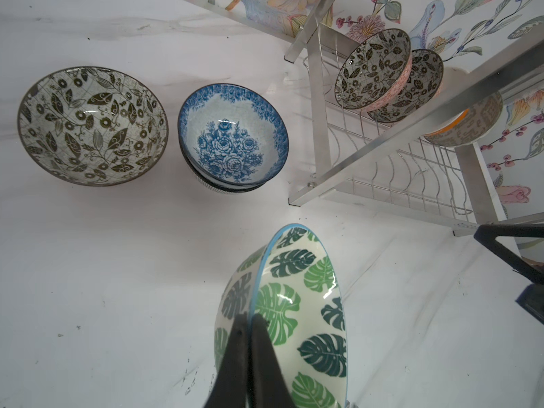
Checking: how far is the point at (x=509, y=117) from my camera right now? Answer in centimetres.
Close to 69.8 cm.
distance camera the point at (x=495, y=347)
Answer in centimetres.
Maybe 45.3 cm.
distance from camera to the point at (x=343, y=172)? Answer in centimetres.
Roughly 25.3 cm from the viewpoint.
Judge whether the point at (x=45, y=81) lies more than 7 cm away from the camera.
yes
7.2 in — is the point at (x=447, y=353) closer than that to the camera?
no
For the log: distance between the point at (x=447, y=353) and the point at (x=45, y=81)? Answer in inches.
It comes to 23.9 in.
